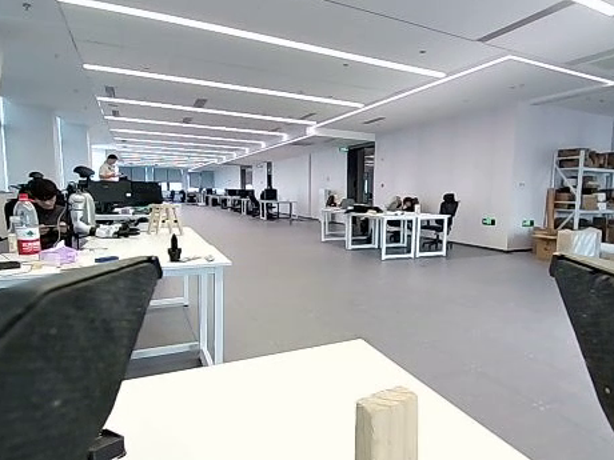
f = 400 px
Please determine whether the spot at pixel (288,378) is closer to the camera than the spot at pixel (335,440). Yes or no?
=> no
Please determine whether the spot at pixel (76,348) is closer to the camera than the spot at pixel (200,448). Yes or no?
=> yes
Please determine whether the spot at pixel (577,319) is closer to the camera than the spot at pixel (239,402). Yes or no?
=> yes
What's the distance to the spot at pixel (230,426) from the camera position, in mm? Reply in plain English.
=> It's roughly 620 mm from the lens.
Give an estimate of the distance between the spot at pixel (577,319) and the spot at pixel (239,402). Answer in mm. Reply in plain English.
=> About 680 mm.
